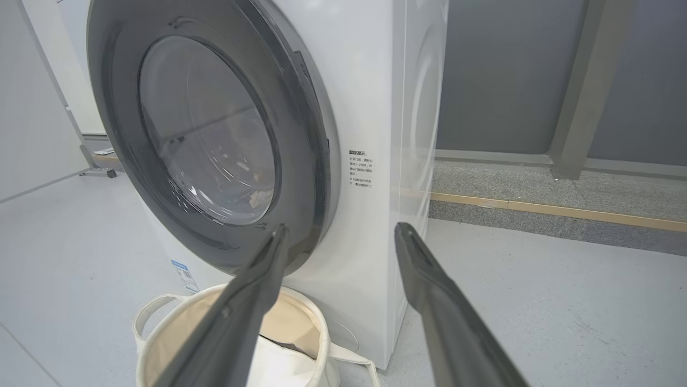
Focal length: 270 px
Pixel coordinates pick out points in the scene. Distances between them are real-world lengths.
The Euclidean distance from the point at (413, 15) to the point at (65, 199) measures 83.5in.
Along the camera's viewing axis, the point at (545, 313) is 25.7in out.
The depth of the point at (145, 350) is 16.1in.
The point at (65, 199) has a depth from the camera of 59.3in.
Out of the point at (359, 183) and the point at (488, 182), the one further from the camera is the point at (488, 182).
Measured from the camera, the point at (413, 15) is 12.5in away.
